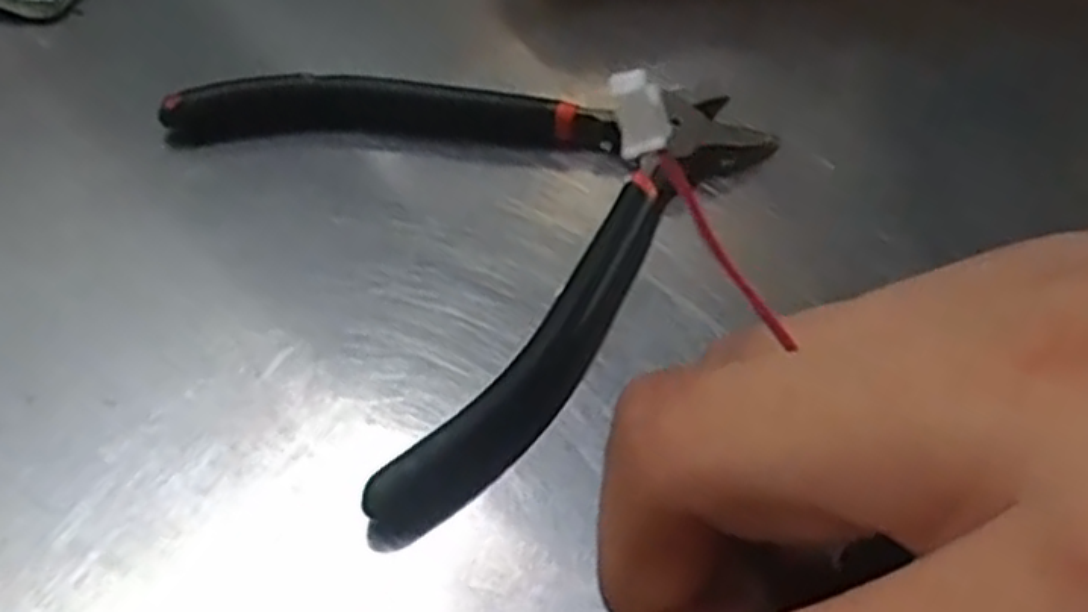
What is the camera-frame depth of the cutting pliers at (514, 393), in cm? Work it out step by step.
Edges: (171, 140), (777, 140)
Actual size across the view ≈ 14.6 cm
Size in pixels = 777 − 171 = 606 px
Focal length ≈ 1000 px
Depth = focal length × actual size ÷ size in pixels = 1000 × 14.6 ÷ 606 = 24.1 cm
